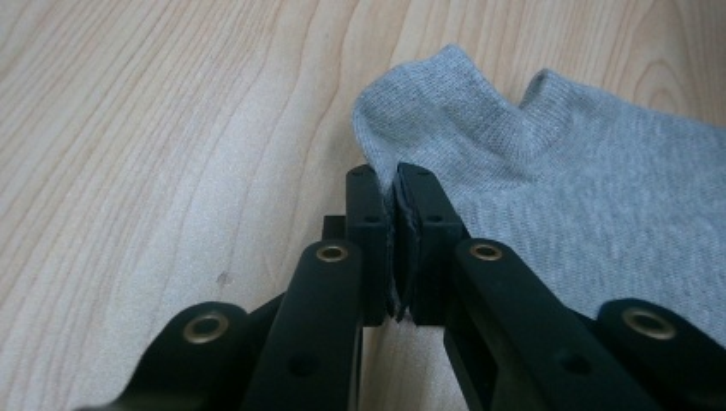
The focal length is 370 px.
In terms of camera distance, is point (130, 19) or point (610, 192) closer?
point (610, 192)

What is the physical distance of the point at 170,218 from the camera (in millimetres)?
109

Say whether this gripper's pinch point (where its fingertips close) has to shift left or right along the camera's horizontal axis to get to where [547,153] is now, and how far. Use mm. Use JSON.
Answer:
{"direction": "right", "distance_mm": 42}

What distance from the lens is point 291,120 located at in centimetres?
12.2

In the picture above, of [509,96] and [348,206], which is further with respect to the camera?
[509,96]

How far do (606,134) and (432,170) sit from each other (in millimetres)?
54

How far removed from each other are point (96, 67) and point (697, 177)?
19.0 centimetres

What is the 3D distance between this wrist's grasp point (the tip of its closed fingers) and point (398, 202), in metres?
0.020

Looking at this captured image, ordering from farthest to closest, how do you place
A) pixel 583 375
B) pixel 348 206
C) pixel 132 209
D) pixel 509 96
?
1. pixel 509 96
2. pixel 132 209
3. pixel 348 206
4. pixel 583 375

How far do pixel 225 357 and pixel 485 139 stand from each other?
84 millimetres

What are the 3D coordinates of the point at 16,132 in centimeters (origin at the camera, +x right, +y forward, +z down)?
(-10.8, 11.4, -2.3)

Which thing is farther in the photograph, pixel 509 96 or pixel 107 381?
pixel 509 96

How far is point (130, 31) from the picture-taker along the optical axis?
0.129m

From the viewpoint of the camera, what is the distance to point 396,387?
0.319ft

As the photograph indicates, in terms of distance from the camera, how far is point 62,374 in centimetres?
9.4

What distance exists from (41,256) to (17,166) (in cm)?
3.0

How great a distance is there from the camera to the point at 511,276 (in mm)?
67

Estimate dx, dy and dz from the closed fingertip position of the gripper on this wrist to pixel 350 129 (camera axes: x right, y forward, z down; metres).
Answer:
(-0.014, 0.010, -0.027)

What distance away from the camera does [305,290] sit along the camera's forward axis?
0.066m

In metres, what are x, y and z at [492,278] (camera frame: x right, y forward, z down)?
(0.023, 0.066, 0.013)

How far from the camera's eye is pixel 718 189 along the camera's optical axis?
10.4 centimetres

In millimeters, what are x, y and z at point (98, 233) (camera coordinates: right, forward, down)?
(-76, 106, 8)

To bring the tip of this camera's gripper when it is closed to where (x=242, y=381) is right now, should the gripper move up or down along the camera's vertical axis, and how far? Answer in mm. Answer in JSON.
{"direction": "down", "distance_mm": 25}

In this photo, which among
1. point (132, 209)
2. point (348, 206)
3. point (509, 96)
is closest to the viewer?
point (348, 206)

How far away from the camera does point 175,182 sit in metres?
0.112

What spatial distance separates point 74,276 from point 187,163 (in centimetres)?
4.3

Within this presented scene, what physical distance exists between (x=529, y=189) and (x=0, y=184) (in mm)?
152
